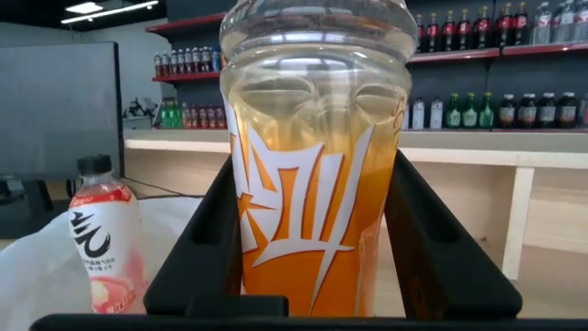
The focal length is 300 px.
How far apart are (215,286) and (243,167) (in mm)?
31

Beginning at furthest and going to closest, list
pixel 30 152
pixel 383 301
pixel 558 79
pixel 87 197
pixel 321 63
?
pixel 558 79, pixel 30 152, pixel 383 301, pixel 87 197, pixel 321 63

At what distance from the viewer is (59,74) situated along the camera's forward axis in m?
0.628

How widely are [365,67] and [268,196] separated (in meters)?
0.042

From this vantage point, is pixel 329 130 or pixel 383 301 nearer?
pixel 329 130

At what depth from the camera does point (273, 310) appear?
0.062 m

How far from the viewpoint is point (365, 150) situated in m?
0.082

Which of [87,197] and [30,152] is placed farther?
[30,152]

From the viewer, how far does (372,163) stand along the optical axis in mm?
85

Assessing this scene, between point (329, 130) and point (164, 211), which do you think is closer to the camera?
point (329, 130)

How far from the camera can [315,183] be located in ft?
0.266

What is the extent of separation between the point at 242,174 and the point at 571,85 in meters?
2.080

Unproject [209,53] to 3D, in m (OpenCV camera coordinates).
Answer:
(-0.538, -0.753, 1.990)

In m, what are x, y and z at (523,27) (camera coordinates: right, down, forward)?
(1.136, -0.689, 1.457)

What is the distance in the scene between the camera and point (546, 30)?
1445mm

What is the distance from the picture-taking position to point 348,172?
8.2cm

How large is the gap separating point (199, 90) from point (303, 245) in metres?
2.371

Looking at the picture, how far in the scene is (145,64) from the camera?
3007 millimetres

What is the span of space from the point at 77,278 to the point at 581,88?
7.025 feet

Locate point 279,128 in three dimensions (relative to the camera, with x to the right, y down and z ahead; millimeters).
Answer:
(-3, -10, 78)

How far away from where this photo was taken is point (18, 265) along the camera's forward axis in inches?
12.59

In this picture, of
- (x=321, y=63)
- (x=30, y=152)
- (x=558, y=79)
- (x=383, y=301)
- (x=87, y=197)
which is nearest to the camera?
(x=321, y=63)
